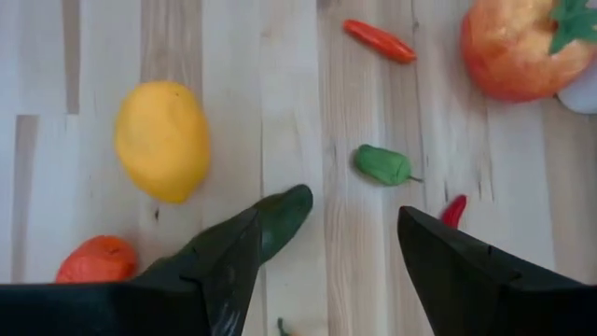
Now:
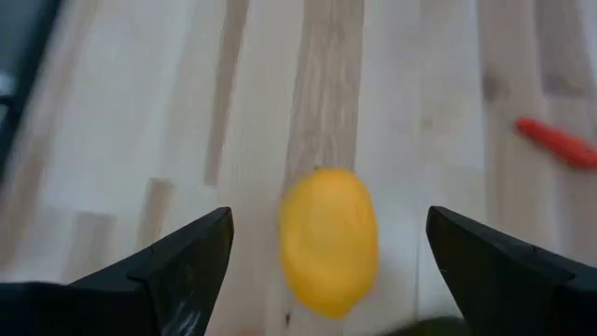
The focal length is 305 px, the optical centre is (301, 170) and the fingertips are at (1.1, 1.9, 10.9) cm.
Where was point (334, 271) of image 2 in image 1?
[156, 161]
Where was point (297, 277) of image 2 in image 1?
[131, 172]
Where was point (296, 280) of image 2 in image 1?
[131, 174]
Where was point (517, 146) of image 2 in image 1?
[346, 43]
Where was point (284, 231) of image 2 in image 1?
[117, 137]
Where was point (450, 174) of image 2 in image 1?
[287, 76]
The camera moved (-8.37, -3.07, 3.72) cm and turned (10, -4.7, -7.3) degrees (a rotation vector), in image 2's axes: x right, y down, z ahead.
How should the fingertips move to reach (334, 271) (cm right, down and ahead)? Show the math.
Match in image 1: (156, 161)
Lens distortion: small
Without the rotation = (156, 161) rotated by (-10, 4.7, 7.3) degrees = (184, 197)
Parallax in x = 184 - 334 = -150 px
Pixels from centre = 184 - 301 = -117 px
Depth = (focal length · move right - pixels from centre · move ahead) / parallax = (305 · (-8.37) - (-117) · 3.72) / (-150) = (-2552.85 - (-435.24)) / (-150) = -2117.61 / (-150) = 14.1 cm
Right of the camera = (x - centre x) · depth / focal length = (334 - 301) · 14.1 / 305 = 1.5 cm
Down from the camera = (y - centre y) · depth / focal length = (271 - 170) · 14.1 / 305 = 4.7 cm
Offset = (right, down, depth) - fingertips = (1.5, 4.7, 14.1) - (1.1, 1.9, 10.9) = (0.4, 2.8, 3.2) cm
Between the fingers? no
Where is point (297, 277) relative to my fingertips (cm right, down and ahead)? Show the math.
Match in image 1: (131, 172)
Lens distortion: small
Without the rotation = (131, 172) rotated by (-10, 4.7, 7.3) degrees = (159, 205)
Parallax in x = 159 - 297 = -138 px
Pixels from centre = 159 - 301 = -142 px
Depth = (focal length · move right - pixels from centre · move ahead) / parallax = (305 · (-8.37) - (-142) · 3.72) / (-138) = (-2552.85 - (-528.24)) / (-138) = -2024.61 / (-138) = 14.7 cm
Right of the camera = (x - centre x) · depth / focal length = (297 - 301) · 14.7 / 305 = -0.2 cm
Down from the camera = (y - centre y) · depth / focal length = (277 - 170) · 14.7 / 305 = 5.2 cm
Offset = (right, down, depth) - fingertips = (-0.2, 5.2, 14.7) - (1.1, 1.9, 10.9) = (-1.3, 3.3, 3.8) cm
Between the fingers? no
